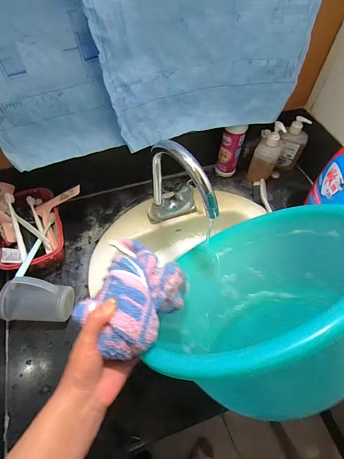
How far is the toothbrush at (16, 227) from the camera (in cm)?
59.3
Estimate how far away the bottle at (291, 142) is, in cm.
76.3
